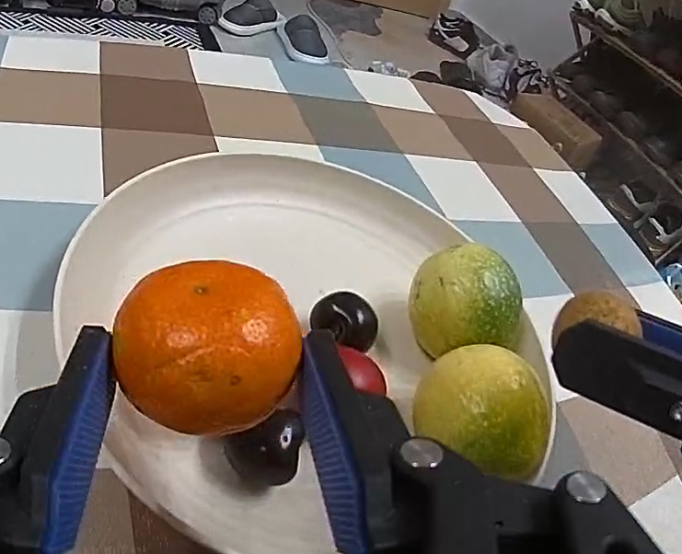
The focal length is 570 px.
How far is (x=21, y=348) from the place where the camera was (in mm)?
198

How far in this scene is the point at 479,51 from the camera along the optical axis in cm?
227.3

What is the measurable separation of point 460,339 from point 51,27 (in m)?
1.60

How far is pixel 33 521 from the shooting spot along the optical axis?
0.216 feet

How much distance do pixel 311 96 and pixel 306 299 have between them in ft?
0.74

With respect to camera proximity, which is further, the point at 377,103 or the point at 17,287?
the point at 377,103

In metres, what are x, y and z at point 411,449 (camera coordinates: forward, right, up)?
(0.087, 0.012, -0.027)

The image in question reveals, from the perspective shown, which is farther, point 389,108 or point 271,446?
point 389,108

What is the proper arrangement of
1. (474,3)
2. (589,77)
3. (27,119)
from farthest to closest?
(474,3) > (589,77) > (27,119)

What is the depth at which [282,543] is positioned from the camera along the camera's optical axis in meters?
0.18

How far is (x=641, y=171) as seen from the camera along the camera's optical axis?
161.5 cm

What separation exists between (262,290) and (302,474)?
0.355 ft

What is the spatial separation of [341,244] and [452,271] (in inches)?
3.07

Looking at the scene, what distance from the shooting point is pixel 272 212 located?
0.987 ft

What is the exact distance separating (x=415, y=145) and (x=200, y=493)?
32.7cm

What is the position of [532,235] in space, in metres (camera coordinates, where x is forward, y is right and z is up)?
(0.407, 0.144, 0.027)

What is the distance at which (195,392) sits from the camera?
11.3 centimetres

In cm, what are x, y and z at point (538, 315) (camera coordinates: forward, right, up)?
(34.1, 12.5, -2.6)

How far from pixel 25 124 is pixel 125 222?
12.4 centimetres

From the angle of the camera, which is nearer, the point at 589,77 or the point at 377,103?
the point at 377,103

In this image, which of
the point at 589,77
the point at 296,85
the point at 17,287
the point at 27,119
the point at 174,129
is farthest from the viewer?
the point at 589,77

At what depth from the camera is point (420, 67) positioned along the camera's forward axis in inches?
84.03

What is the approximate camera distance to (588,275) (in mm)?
396
